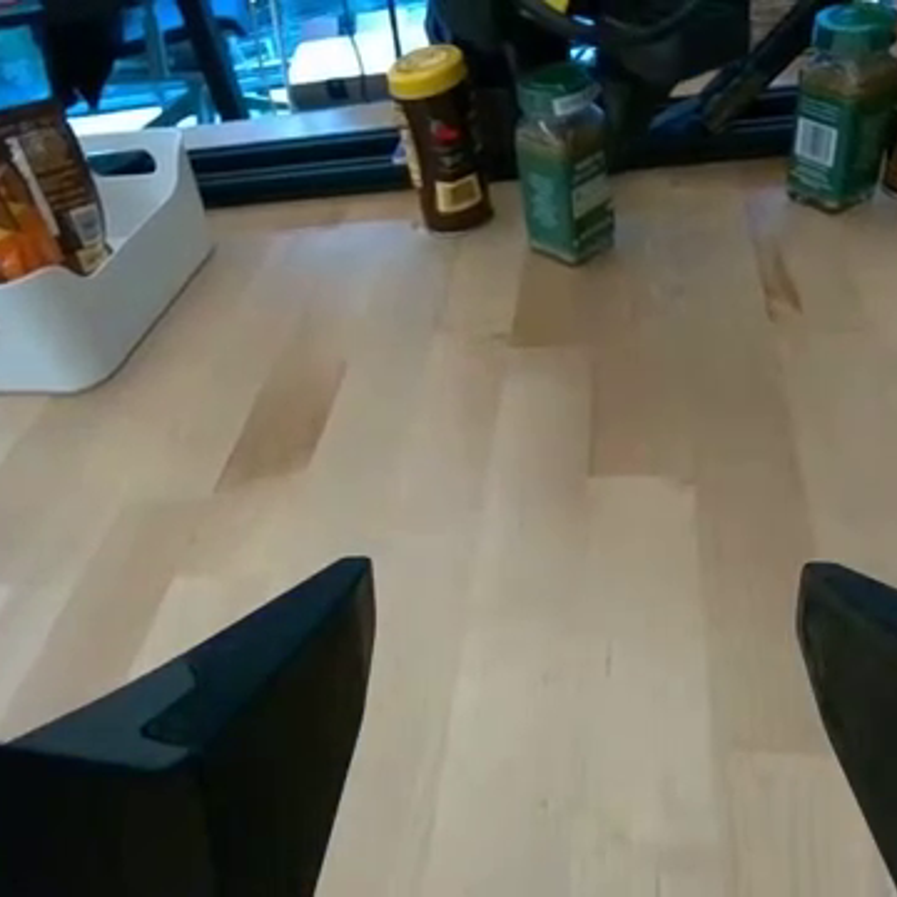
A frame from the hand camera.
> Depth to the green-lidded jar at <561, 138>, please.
Close to 45.5 centimeters.
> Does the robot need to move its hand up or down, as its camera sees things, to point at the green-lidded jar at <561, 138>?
Nudge it up.
